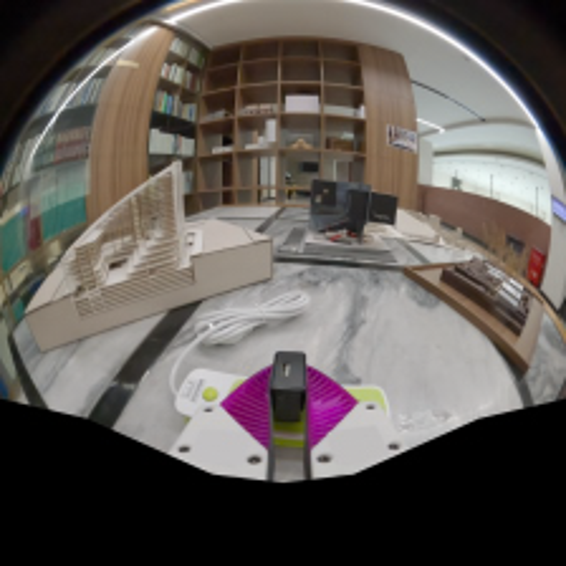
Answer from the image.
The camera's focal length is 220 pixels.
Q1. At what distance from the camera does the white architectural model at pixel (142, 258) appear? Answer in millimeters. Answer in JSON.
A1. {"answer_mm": 302}

